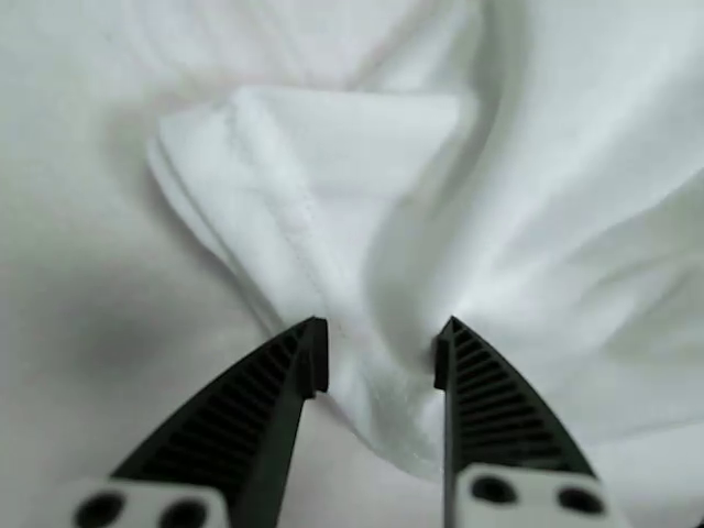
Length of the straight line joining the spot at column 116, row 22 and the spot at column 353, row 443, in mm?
around 134 mm
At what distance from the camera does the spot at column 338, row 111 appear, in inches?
around 4.5 in
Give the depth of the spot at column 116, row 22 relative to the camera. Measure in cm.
around 10.8 cm
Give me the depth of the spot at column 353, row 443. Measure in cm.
around 16.3 cm
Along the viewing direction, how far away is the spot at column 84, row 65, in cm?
around 10.9 cm
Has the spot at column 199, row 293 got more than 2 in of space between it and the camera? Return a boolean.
true
